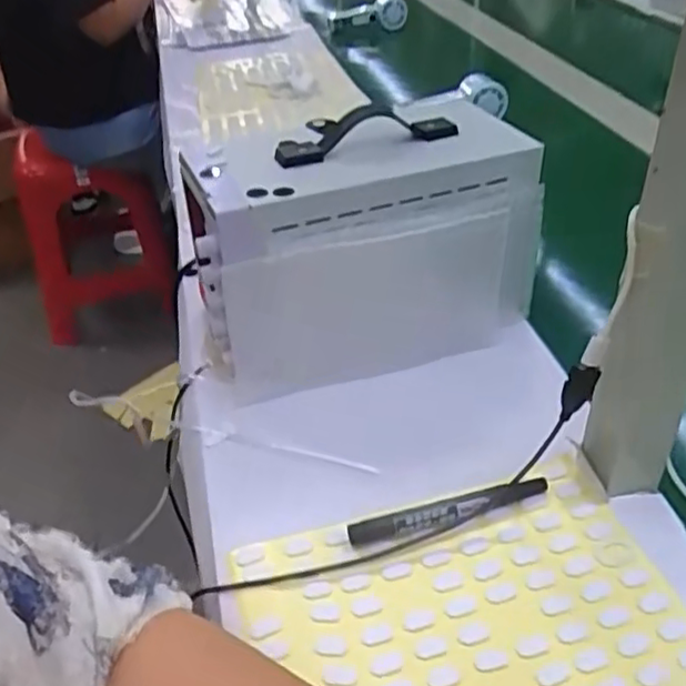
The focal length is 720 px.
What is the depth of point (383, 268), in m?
0.51
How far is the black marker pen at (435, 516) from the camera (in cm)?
44.9
